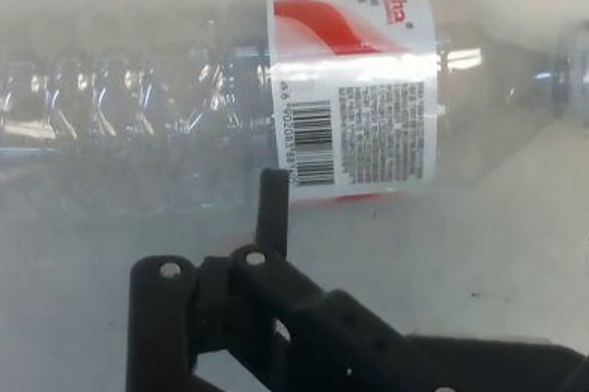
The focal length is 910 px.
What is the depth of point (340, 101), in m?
0.267
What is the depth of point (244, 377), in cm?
41.6
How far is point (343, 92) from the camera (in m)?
0.266
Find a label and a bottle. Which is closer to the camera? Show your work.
Label: pixel (352, 45), depth ≈ 26.4 cm
Bottle: pixel (151, 104), depth ≈ 32.8 cm
Compare the depths: 26.4 < 32.8
Closer: label
